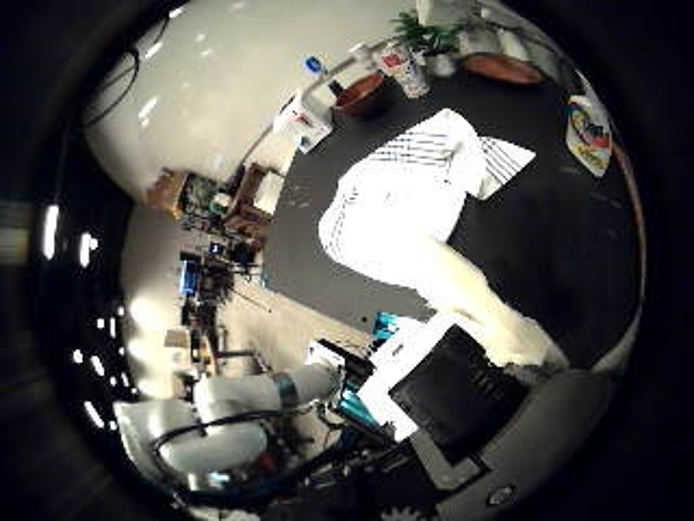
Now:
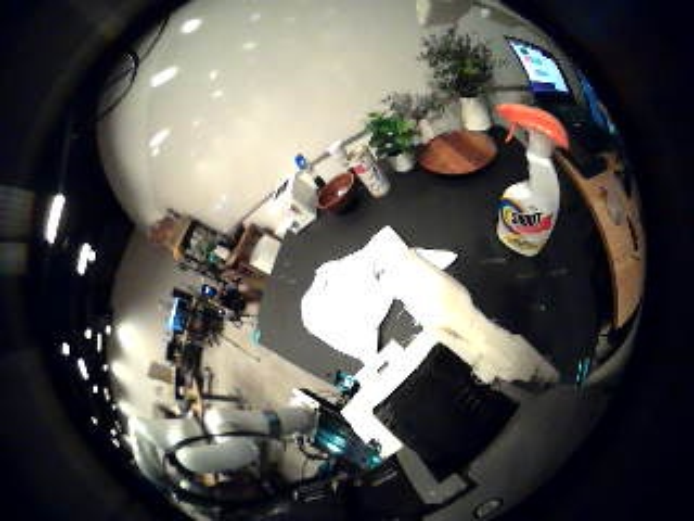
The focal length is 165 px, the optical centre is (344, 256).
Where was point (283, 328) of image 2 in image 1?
[295, 266]
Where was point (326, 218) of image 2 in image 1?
[345, 128]
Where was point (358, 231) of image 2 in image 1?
[395, 131]
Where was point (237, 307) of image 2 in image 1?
[245, 260]
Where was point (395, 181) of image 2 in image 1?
[434, 85]
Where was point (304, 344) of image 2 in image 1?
[327, 277]
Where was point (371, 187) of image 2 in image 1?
[407, 85]
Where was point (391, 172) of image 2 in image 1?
[429, 74]
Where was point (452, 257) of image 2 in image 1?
[529, 155]
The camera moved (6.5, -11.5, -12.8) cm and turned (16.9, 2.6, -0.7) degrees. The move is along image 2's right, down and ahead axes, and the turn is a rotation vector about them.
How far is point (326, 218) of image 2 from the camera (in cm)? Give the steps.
Match in image 1: (345, 128)
Lens distortion: too large to triangulate
Estimated depth ~ 72.1 cm
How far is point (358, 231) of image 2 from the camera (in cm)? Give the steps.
Match in image 1: (395, 131)
Lens distortion: too large to triangulate
Estimated depth ~ 55.3 cm
